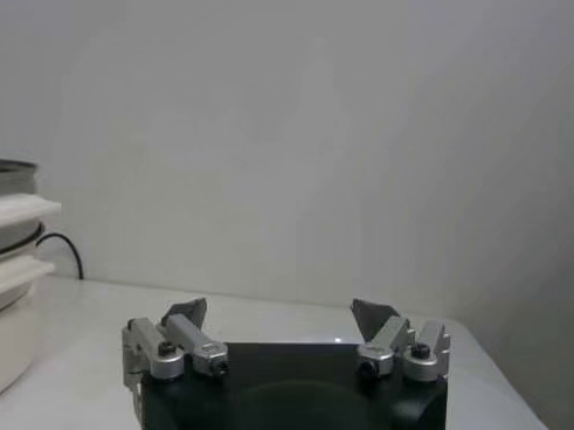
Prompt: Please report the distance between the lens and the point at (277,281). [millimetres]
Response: 639

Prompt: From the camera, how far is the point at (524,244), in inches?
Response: 23

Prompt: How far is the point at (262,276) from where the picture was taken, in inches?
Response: 25

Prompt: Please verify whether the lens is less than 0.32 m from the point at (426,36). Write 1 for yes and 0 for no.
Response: 0

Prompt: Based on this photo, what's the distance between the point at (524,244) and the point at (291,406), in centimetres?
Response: 59

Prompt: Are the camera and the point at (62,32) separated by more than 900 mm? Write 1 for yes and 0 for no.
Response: 0

